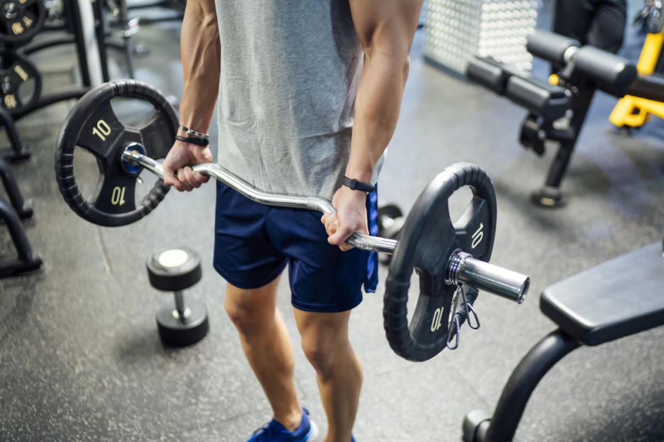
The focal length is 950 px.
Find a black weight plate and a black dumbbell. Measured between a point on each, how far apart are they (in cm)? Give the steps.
Black weight plate: pixel (433, 260), depth ≈ 174.5 cm
Black dumbbell: pixel (176, 282), depth ≈ 271.7 cm
Difference across the image ≈ 64.0 cm
Depth difference = 271.7 − 174.5 = 97.2 cm
Straight-line distance = √(difference across the image² + depth difference²) = √(64.0² + 97.2²) = 116.4 cm
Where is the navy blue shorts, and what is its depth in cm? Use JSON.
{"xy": [293, 246], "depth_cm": 201.3}
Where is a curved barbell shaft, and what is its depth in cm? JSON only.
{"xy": [361, 241], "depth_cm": 184.5}
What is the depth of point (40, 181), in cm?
385.3
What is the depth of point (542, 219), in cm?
363.2
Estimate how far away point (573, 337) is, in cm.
233.0
